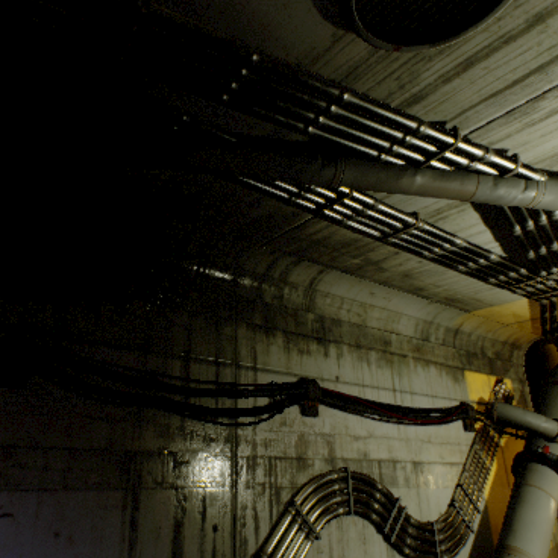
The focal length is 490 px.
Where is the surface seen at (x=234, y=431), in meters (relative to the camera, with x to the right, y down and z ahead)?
(-0.45, 1.43, 4.57)

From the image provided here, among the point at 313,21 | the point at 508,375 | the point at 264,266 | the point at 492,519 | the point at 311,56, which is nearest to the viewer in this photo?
the point at 313,21

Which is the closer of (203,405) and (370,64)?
(370,64)

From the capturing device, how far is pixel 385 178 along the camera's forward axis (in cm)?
342

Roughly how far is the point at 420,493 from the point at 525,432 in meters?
2.96

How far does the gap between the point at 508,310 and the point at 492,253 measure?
2406 mm

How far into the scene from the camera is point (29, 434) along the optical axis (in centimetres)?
337

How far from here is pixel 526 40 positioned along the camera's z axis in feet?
8.85

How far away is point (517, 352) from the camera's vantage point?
28.5ft

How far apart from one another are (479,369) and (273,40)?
21.7 feet

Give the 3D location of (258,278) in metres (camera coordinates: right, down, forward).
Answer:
(-0.25, -0.02, 5.24)

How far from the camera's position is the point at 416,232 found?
15.0 feet

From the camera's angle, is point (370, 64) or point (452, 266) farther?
point (452, 266)

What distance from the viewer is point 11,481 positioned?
3205mm

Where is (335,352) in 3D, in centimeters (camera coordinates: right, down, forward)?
(62, 85, 582)

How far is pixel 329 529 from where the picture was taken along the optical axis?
5.00m

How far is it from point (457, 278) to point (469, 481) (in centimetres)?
273

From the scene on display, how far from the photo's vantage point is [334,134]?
3.09m

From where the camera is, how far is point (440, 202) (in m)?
4.26

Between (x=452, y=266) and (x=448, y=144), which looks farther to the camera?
(x=452, y=266)

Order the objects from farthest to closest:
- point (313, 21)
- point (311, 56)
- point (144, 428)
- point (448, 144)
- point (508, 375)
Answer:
point (508, 375)
point (144, 428)
point (448, 144)
point (311, 56)
point (313, 21)

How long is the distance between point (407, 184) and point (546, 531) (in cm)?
505

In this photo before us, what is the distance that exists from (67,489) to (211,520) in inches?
51.8
